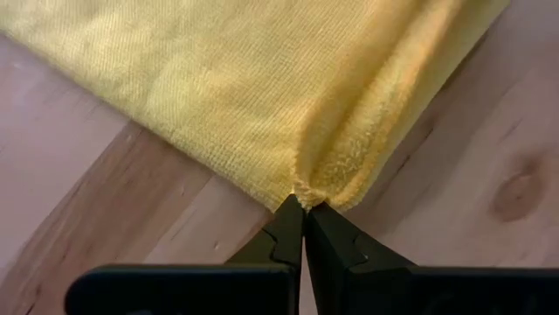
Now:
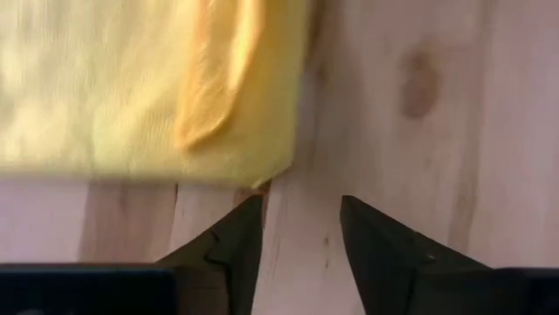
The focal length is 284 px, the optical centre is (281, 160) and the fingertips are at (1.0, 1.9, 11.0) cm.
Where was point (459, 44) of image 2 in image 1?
out of view
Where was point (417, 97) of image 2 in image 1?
[511, 200]
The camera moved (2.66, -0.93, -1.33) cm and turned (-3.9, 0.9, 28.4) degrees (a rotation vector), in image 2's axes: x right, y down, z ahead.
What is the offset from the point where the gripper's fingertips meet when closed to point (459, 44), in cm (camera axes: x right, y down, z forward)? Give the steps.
Same point in image 1: out of view, so can't triangulate
Depth by eye ≈ 13.5 cm
Right of the camera ≈ 8.6 cm
Down from the camera ≈ -5.6 cm
Offset = (right, down, depth) − fingertips = (8.6, -5.6, 13.5) − (1.0, 1.9, 11.0) = (7.6, -7.5, 2.5) cm
Between the fingers? no
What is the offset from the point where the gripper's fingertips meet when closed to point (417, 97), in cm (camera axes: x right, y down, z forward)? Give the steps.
Same point in image 1: (511, 200)
Lens distortion: small
Corrected for the turn = (511, 200) rotated by (3.9, -0.9, -28.4) degrees = (492, 69)
Shift in x = 492 − 417 = 75 px
Pixels from centre = 492 − 281 = 211 px
Depth = (focal length × move right − pixels from centre × move ahead) / shift = (284 × 2.66 − 211 × (-1.33)) / 75 = (755.44 − (-280.63)) / 75 = 1036.07 / 75 = 13.8 cm
Right of the camera = (x − centre x) × depth / focal length = (417 − 281) × 13.8 / 284 = 6.6 cm
Down from the camera = (y − centre y) × depth / focal length = (97 − 160) × 13.8 / 284 = -3.1 cm
Offset = (right, down, depth) − fingertips = (6.6, -3.1, 13.8) − (1.0, 1.9, 11.0) = (5.6, -5.0, 2.8) cm
Between the fingers? no
